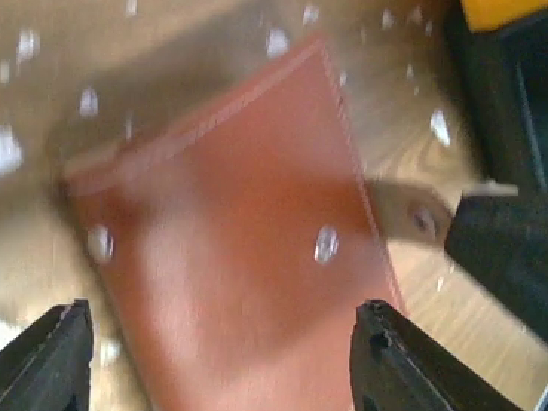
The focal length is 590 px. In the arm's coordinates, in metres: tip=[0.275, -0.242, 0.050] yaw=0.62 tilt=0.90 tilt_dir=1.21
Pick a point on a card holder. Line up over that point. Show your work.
Card holder: pixel (236, 244)
Going straight down, the gripper lands at: (79, 294)
Offset right in the picture ≈ 0.032 m
Offset up in the picture ≈ 0.008 m
Picture right, in the arm's axes = (cos(yaw), sin(yaw)) = (cos(0.62), sin(0.62)) = (0.814, 0.581)
Picture up, in the arm's axes = (-sin(yaw), cos(yaw)) = (-0.581, 0.814)
Move = offset right × picture right + offset up × picture up = 0.032 × (0.814, 0.581) + 0.008 × (-0.581, 0.814) = (0.021, 0.025) m
Target = tip + move = (0.275, -0.242) + (0.021, 0.025) = (0.296, -0.217) m
Distance to move = √(0.021² + 0.025²) = 0.033 m
Lined up already (within 0.02 m)? 0.033 ≥ 0.02, so no
